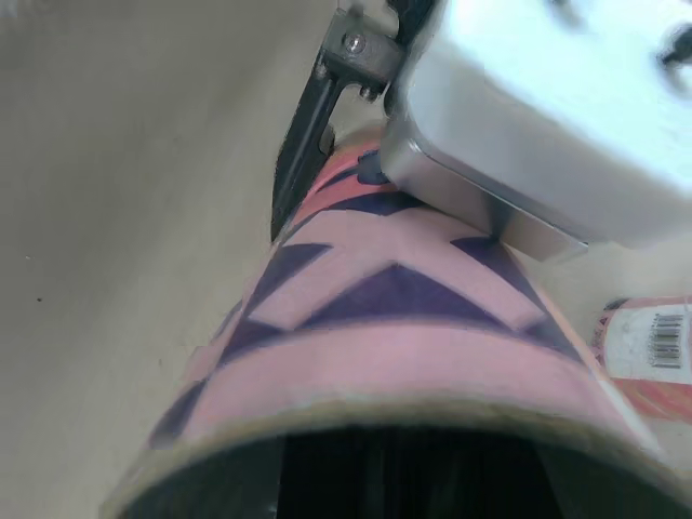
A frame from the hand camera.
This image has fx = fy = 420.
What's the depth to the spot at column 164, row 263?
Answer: around 0.168 m
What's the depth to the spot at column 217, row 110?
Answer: around 0.185 m
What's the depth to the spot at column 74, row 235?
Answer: around 0.158 m
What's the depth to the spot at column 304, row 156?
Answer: around 0.123 m
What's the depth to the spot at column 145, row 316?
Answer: around 0.163 m
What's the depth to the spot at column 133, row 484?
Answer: around 0.058 m
